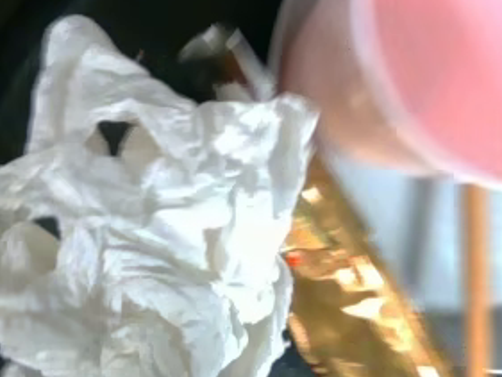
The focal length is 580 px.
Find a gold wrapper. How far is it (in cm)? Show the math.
Position in the image: (359, 336)
Edge pixels: (319, 374), (417, 314)
Size in pixels = √((417 − 319)² + (374 − 314)²) = 115 px
True size ≈ 3.8 cm
Depth = focal length × true size / size in pixels = 580 × 3.8 / 115 = 19.2 cm
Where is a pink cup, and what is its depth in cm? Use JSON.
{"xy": [483, 56], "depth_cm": 13.9}
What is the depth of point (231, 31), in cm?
19.9
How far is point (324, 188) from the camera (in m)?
0.173
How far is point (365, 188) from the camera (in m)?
0.208
